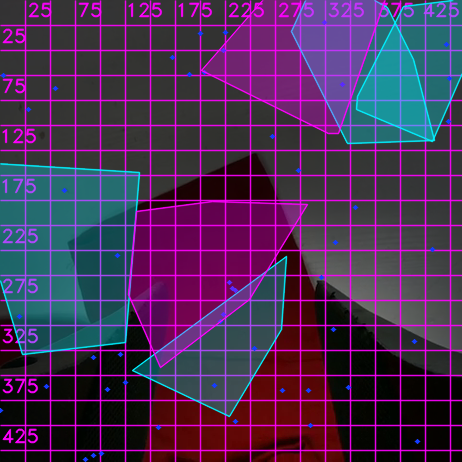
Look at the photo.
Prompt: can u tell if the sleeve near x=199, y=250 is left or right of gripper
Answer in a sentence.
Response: It's left for the sleeve near x=199, y=250.

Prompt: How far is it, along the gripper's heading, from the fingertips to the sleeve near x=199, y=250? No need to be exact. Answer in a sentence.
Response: That'd be 10 cm.

